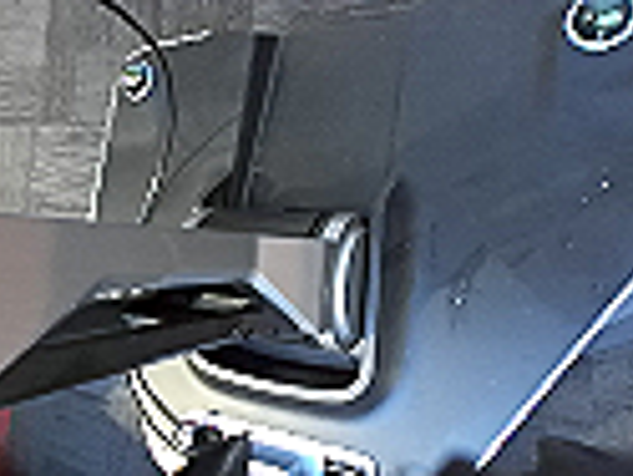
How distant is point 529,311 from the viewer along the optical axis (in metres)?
0.411

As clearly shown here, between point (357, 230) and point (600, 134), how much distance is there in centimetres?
24.1

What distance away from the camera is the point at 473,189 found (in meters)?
0.451

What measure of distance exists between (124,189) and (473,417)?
54.3 cm

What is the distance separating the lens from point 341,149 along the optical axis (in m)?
0.561

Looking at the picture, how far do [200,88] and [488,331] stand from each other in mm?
477

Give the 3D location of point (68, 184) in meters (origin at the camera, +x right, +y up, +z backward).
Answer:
(-0.608, 0.130, -1.086)

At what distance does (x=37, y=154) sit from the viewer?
113.4 centimetres

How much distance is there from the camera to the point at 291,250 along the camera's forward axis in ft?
1.111

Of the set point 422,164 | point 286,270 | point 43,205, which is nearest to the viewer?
point 286,270

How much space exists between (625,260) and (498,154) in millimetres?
149

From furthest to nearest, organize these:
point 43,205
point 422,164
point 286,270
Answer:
1. point 43,205
2. point 422,164
3. point 286,270

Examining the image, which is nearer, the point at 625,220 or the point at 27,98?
the point at 625,220

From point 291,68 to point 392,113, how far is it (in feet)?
0.508

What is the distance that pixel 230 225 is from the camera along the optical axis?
1.419 ft

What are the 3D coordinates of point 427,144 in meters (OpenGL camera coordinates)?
(0.120, 0.101, -0.478)

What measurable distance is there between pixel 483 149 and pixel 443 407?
0.856 feet

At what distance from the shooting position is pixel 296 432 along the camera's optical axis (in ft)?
1.576

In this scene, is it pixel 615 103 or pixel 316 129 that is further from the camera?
pixel 316 129

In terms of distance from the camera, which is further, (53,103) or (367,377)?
(53,103)

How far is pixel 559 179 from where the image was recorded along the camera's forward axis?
0.419 metres

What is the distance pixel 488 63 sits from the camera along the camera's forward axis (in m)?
0.457

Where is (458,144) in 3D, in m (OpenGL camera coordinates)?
(0.149, 0.098, -0.465)
